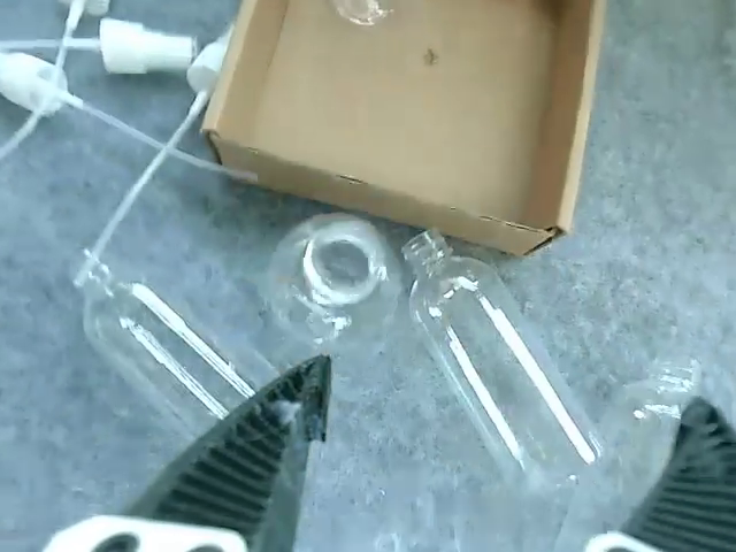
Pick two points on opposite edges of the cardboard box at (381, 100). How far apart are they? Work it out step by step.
True size: about 15.3 cm
Edges: (222, 76), (585, 131)
Apparent size = sqrt((585 - 222)^2 + (131 - 76)^2) = 367 px
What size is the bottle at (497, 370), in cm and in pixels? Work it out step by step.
True size: about 12.8 cm
Edges: (415, 237), (566, 480)
Apparent size = sqrt((566 - 415)^2 + (480 - 237)^2) = 286 px
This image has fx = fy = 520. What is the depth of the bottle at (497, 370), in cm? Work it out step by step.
Depth = focal length * true size / apparent size = 520 * 12.8 / 286 = 23.3 cm
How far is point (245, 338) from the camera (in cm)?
22.8
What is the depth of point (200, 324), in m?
0.227
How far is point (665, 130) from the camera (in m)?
0.277
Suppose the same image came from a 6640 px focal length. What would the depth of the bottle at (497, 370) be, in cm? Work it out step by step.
Depth = focal length * true size / apparent size = 6640 * 12.8 / 286 = 297.2 cm
